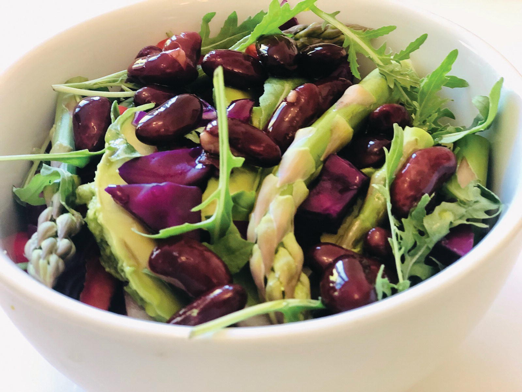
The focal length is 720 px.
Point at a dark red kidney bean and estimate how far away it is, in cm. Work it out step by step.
Location: (189, 265)
Edge pixels: (150, 253), (231, 280)
Size in pixels = √((231 - 150)² + (280 - 253)²) = 85 px
Real size ≈ 1.8 cm
Depth = focal length · real size / size in pixels = 720 · 1.8 / 85 = 15.2 cm
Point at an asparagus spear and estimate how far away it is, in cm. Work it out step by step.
Location: (294, 191)
Edge pixels: (260, 296), (376, 70)
Size in pixels = √((376 - 260)² + (296 - 70)²) = 254 px
Real size ≈ 6.0 cm
Depth = focal length · real size / size in pixels = 720 · 6.0 / 254 = 17.0 cm
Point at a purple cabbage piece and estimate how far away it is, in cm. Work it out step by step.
Location: (159, 203)
Edge pixels: (105, 190), (200, 213)
Size in pixels = √((200 - 105)² + (213 - 190)²) = 98 px
Real size ≈ 2.3 cm
Depth = focal length · real size / size in pixels = 720 · 2.3 / 98 = 16.9 cm
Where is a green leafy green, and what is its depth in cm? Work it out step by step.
Location: (261, 309)
Edge pixels: (191, 330), (321, 301)
Size in pixels = √((321 - 191)² + (330 - 301)²) = 133 px
Real size ≈ 2.6 cm
Depth = focal length · real size / size in pixels = 720 · 2.6 / 133 = 14.1 cm
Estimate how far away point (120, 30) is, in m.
0.233
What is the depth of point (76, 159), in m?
0.186
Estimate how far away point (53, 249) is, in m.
0.164
